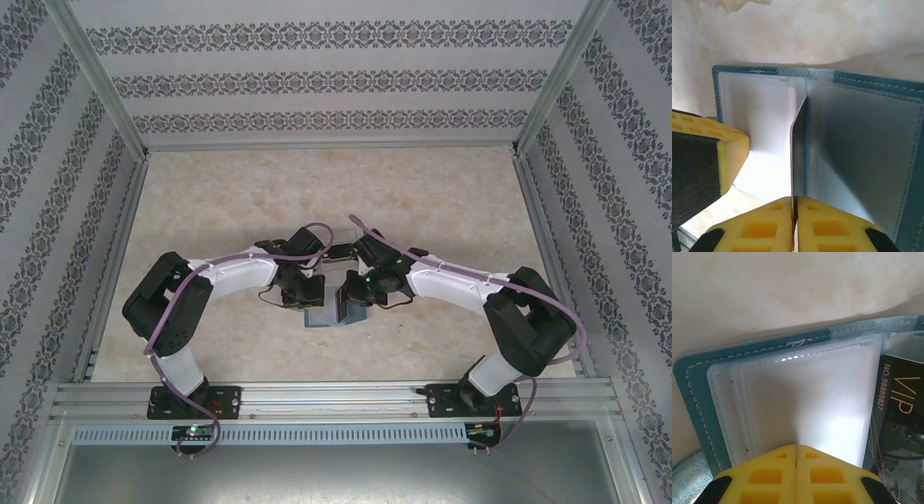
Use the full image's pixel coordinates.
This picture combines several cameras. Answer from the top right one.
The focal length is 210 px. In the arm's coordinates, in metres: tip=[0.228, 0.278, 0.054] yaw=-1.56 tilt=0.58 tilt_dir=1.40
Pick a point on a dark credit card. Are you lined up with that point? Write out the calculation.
Dark credit card: at (797, 141)
Where the gripper would land: (829, 169)
Error right in the image ≈ -0.011 m
Error up in the image ≈ 0.023 m
Image right, in the arm's axes = (cos(yaw), sin(yaw)) = (cos(-1.56), sin(-1.56)) = (0.011, -1.000)
Image up, in the arm's axes = (-sin(yaw), cos(yaw)) = (1.000, 0.011)
Move = error right × image right + error up × image up = -0.011 × (0.011, -1.000) + 0.023 × (1.000, 0.011) = (0.023, 0.011) m
New position = tip + move = (0.228, 0.278) + (0.023, 0.011) = (0.251, 0.289) m
Distance to move = √(0.023² + 0.011²) = 0.025 m
Lined up (within 0.02 m)? 0.025 ≥ 0.02, so no
